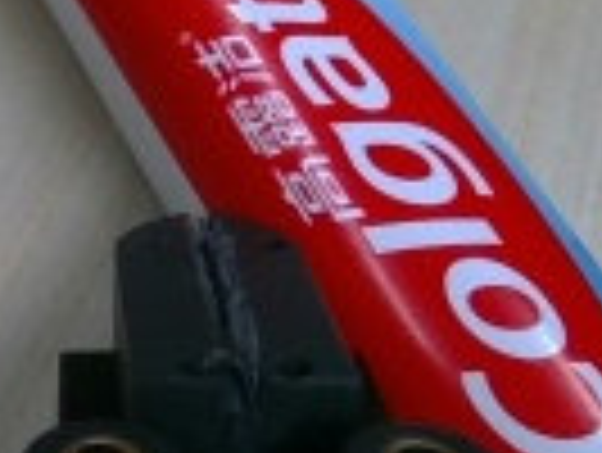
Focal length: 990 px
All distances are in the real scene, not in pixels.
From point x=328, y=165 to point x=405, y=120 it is 10 mm.
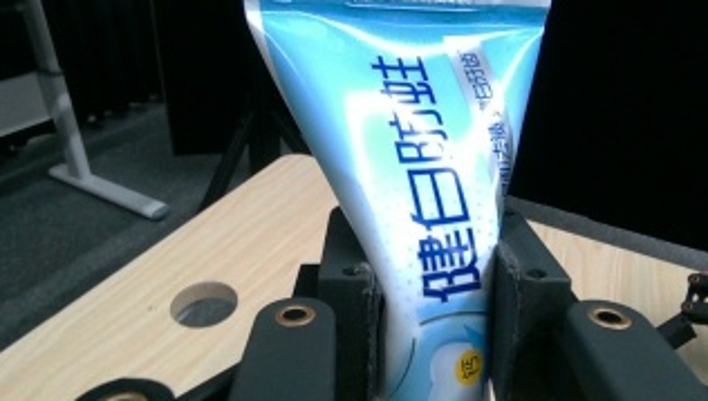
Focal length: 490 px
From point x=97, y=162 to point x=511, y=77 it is 1982 mm.
